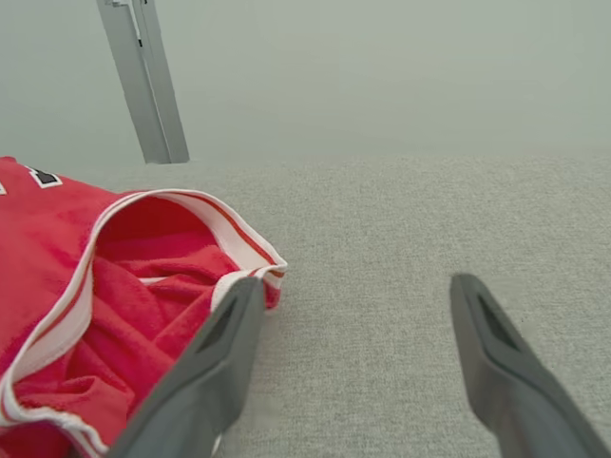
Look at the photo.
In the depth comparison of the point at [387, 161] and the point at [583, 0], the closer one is the point at [387, 161].
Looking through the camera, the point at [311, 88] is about 71 centimetres away.
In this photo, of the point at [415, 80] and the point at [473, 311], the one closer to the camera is the point at [473, 311].
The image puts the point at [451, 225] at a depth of 32 centimetres.
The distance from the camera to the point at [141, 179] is 43 centimetres.
